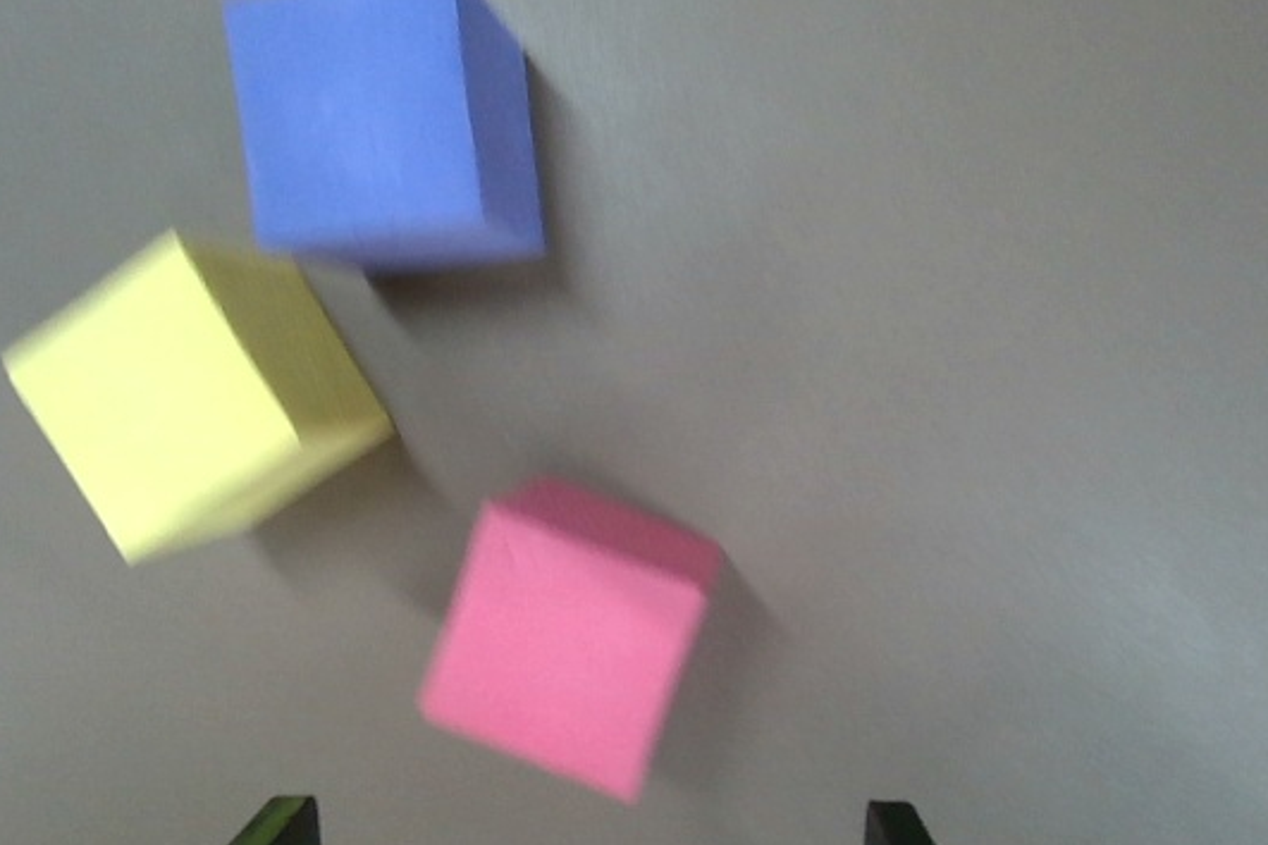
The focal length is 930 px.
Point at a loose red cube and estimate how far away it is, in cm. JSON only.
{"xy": [574, 638], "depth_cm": 23.4}
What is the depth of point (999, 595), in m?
0.278
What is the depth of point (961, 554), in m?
0.278
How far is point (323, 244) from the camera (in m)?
0.236
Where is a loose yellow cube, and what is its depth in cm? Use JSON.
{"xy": [192, 392], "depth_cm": 23.6}
